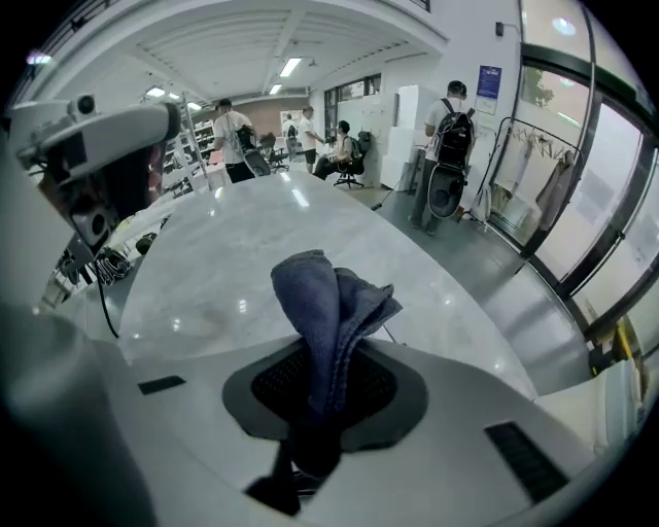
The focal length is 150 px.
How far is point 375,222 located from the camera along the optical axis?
0.384 meters

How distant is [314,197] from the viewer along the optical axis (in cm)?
48.6

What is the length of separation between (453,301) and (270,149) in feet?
16.673

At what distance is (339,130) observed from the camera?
2231 mm

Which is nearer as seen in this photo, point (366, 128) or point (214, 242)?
point (214, 242)

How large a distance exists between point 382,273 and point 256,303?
21.9 cm

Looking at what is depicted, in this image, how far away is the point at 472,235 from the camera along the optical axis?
61.35 inches

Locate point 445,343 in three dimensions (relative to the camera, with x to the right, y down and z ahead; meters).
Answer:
(0.167, 0.123, 0.179)

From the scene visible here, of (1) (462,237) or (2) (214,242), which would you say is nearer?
(2) (214,242)

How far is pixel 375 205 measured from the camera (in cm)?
206.1

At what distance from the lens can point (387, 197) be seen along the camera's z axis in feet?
7.211

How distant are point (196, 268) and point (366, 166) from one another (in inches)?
127.41

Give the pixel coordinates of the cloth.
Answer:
(330,300)

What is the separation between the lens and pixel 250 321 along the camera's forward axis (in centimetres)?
20.8

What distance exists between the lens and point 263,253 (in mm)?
306

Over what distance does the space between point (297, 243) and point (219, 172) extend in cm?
295.5

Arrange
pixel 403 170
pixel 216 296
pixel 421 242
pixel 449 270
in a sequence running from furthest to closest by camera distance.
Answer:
1. pixel 403 170
2. pixel 421 242
3. pixel 449 270
4. pixel 216 296

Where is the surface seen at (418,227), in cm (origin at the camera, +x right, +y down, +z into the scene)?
(100.9, -35.1, 162.4)
